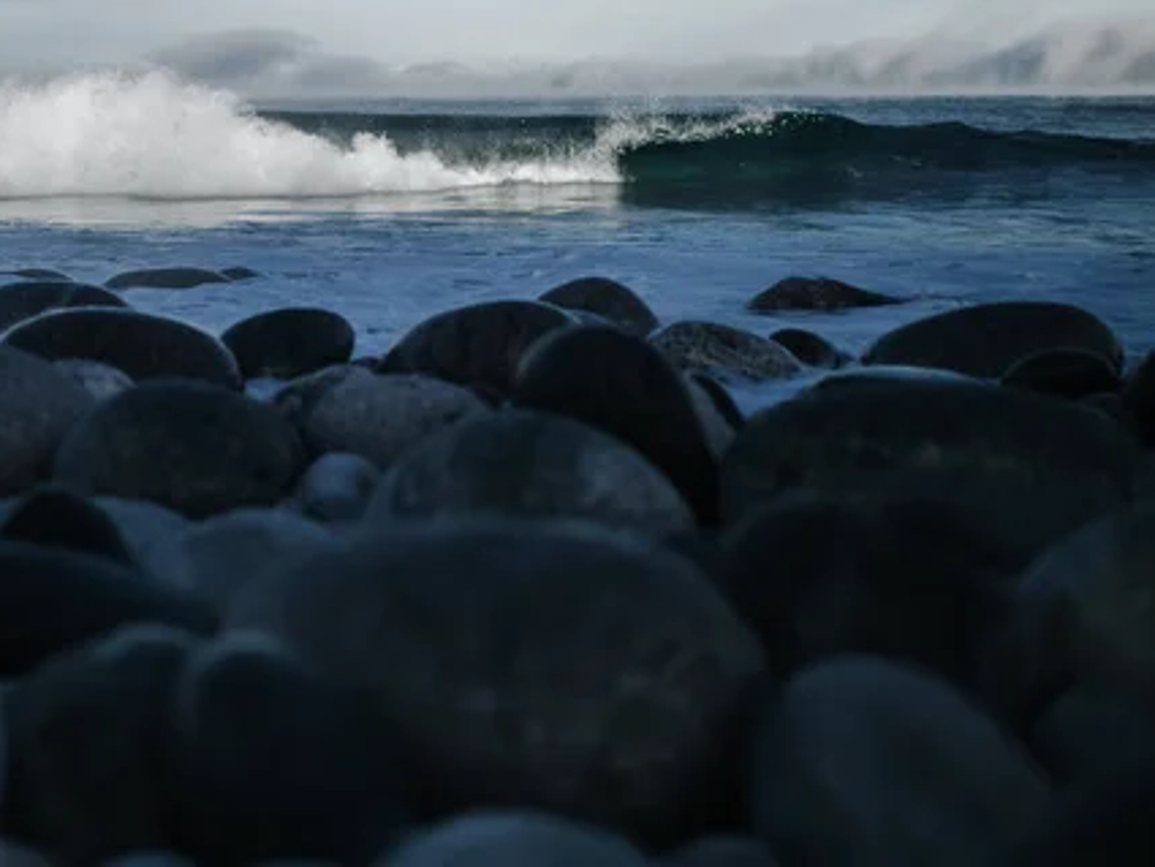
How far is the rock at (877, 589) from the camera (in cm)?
177.8
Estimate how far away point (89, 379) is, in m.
3.63
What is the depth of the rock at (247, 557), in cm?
215.0
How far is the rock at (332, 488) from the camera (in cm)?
289.5
